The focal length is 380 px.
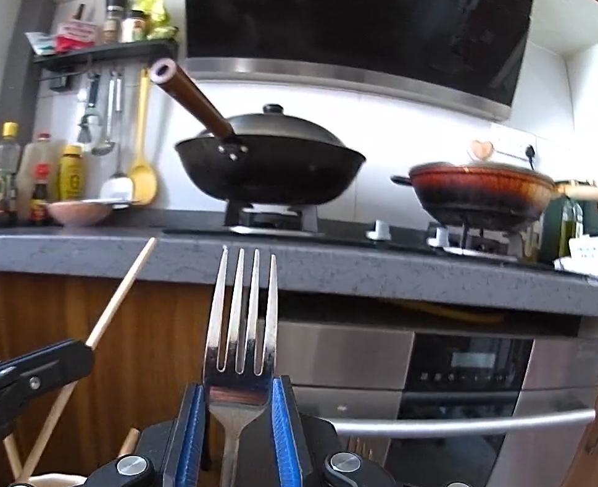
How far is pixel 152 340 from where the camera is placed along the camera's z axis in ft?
1.32

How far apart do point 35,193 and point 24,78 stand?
0.38 m

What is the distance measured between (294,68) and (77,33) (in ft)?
1.98

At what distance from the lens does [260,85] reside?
3.128 ft

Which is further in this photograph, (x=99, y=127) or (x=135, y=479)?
(x=99, y=127)

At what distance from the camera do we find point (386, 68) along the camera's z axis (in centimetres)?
90.1

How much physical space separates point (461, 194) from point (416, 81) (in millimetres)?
428

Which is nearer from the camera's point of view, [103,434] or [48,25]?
[103,434]

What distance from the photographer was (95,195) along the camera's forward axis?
0.91 meters

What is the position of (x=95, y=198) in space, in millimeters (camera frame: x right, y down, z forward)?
(-537, -137, 913)

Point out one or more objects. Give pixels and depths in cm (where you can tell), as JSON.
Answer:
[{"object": "oven", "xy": [456, 385], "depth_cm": 43.4}, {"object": "steel fork", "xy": [239, 390], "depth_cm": 11.6}, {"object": "red pan", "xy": [480, 187], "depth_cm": 62.8}, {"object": "black wok", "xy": [269, 161], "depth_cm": 58.5}, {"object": "grey counter", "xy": [55, 254], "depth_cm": 36.2}, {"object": "chopstick", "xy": [122, 292]}]

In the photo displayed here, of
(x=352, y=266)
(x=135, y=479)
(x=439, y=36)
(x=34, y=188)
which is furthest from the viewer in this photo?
(x=439, y=36)

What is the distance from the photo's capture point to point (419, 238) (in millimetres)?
983

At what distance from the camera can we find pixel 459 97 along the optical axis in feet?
3.06

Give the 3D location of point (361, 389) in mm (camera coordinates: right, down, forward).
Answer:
(78, 169, 425)

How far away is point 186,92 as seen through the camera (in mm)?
399

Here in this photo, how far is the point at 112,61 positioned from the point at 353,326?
36.47 inches

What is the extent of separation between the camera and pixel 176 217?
34.85 inches
